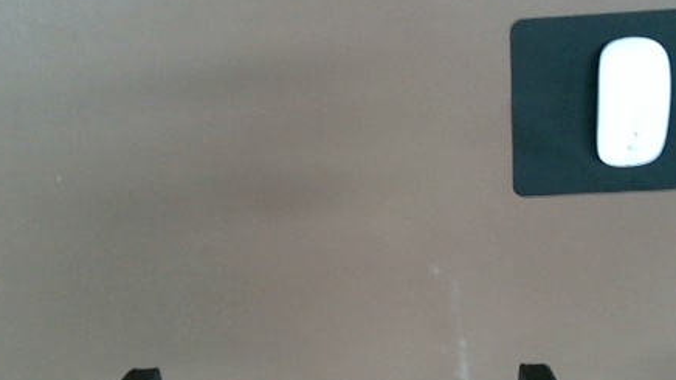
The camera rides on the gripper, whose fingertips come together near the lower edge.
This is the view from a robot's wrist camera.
left or right from the jaws to the white mouse at x=633, y=72: Right.
tool tip to the white mouse at x=633, y=72 along axis: 14.1 inches.
